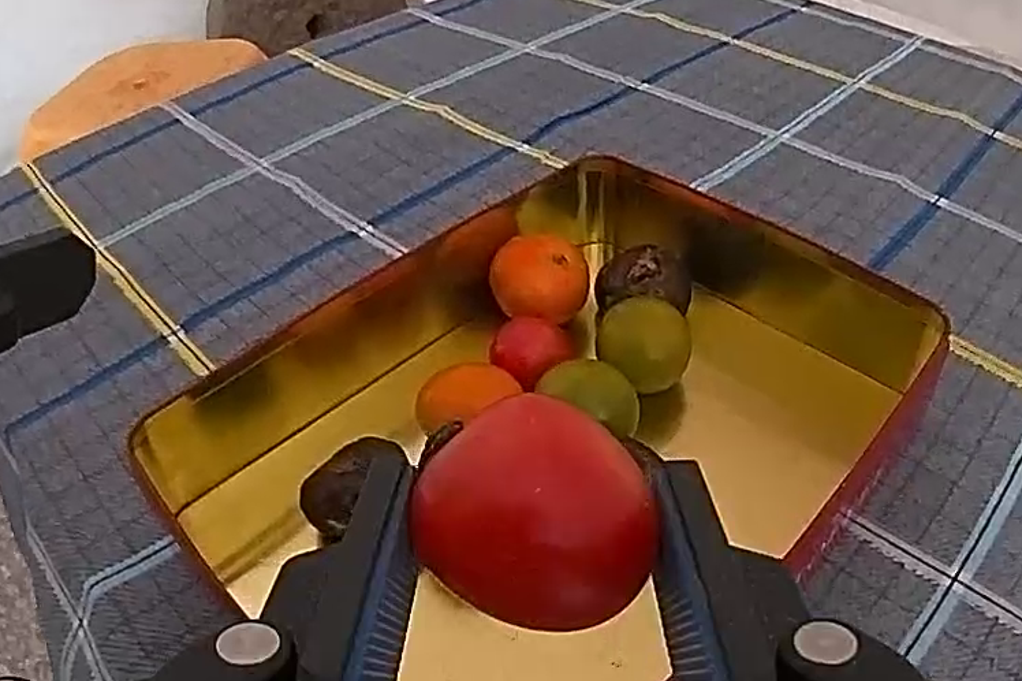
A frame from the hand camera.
Query: gripper aperture needed for the red fruit located at (534, 514), in centimeters?
Result: 3.2 cm
Query: Pick the farther one: the red fruit located at (534, 514) or the tray located at (815, 361).
Result: the tray
Query: Checking: how far is the red fruit located at (534, 514) from the tray located at (815, 361), in centimeters?
Result: 24.8 cm
